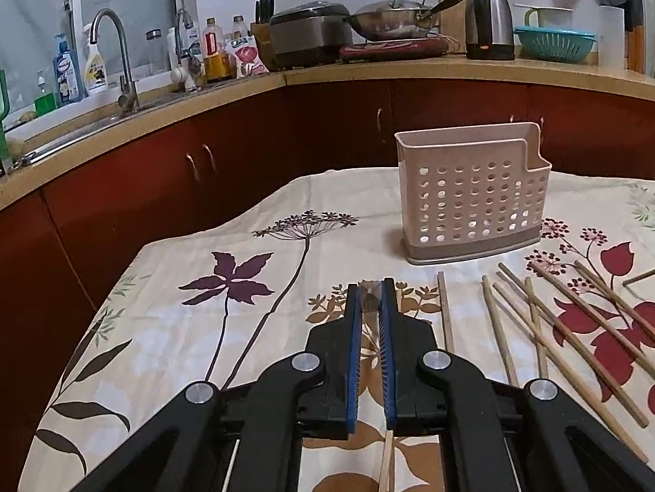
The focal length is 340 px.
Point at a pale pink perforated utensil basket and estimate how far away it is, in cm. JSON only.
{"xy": [473, 187], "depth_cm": 36.5}
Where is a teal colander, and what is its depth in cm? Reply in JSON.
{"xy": [554, 45], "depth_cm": 86.9}
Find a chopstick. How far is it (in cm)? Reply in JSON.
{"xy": [610, 293], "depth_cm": 30.8}
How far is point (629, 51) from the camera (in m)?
0.914
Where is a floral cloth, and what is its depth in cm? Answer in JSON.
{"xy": [227, 300], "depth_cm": 37.0}
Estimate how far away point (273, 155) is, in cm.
104.1
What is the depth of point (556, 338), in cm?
27.7
